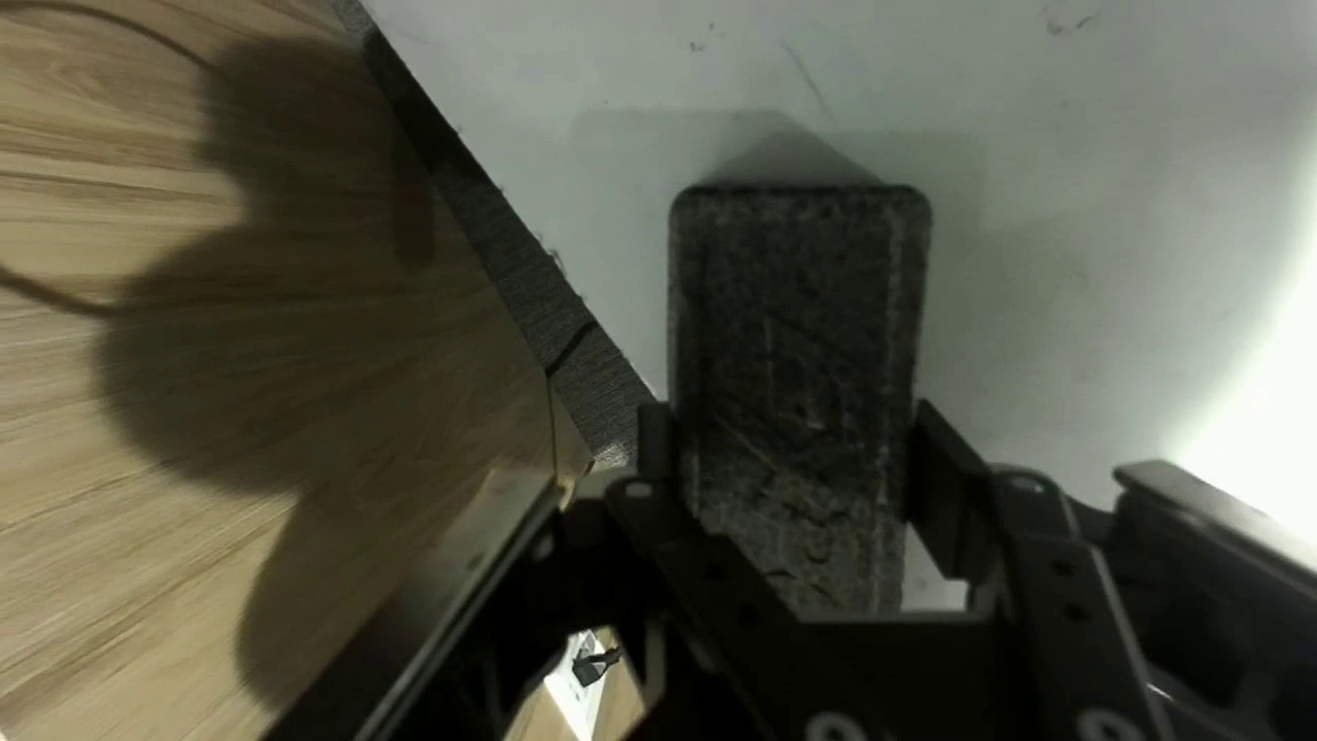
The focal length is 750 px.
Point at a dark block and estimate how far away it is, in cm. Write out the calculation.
Location: (798, 349)
Edges: (668, 384), (912, 404)
Span in pixels = √((912 − 668)² + (404 − 384)²) = 245 px
Real span ≈ 4.8 cm
Depth = focal length × real span ÷ span in pixels = 750 × 4.8 ÷ 245 = 14.7 cm
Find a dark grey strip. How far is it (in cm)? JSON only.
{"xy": [483, 246], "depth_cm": 99.0}
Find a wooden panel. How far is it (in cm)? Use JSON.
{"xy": [93, 494], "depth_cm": 34.1}
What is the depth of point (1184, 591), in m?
0.111
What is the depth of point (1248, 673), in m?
0.102
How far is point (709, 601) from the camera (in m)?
0.089
